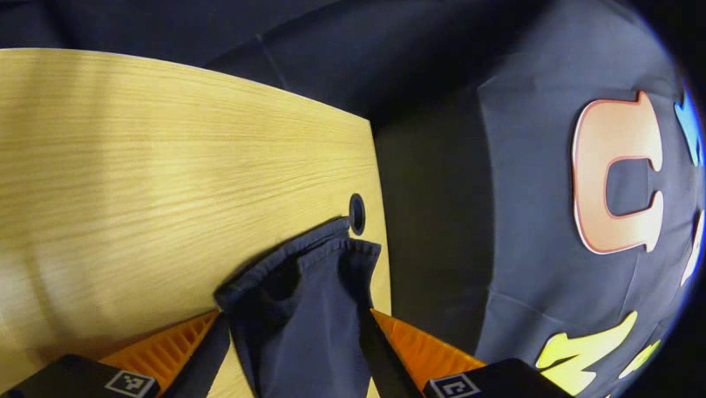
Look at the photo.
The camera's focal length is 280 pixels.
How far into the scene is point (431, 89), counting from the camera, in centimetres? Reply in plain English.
Approximately 39.2 centimetres.

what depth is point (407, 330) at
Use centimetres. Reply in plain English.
About 11.8 centimetres from the camera.

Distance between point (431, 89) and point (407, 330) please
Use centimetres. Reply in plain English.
It's about 39.0 centimetres.

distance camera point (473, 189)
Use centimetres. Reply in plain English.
Approximately 39.7 centimetres.

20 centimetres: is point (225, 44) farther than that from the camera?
Yes.

